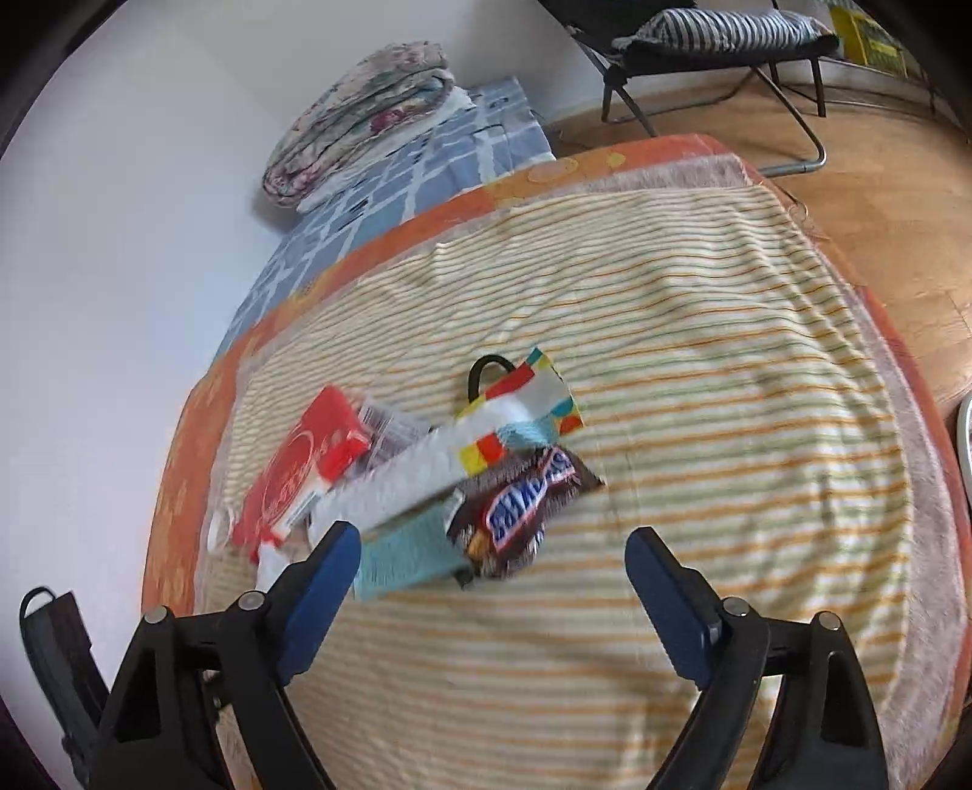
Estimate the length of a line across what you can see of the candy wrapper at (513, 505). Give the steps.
True span ≈ 6.7 cm
Opposite edges: (464, 554), (569, 452)
Apparent span = √((569 − 464)² + (554 − 452)²) = 146 px
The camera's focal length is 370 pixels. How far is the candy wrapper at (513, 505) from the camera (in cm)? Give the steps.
Distance = focal length × true span ÷ apparent span = 370 × 6.7 ÷ 146 = 17.0 cm
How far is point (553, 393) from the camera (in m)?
0.170
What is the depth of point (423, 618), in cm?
17.8
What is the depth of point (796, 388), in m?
0.140
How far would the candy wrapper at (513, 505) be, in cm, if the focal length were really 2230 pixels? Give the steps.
Distance = focal length × true span ÷ apparent span = 2230 × 6.7 ÷ 146 = 102.3 cm
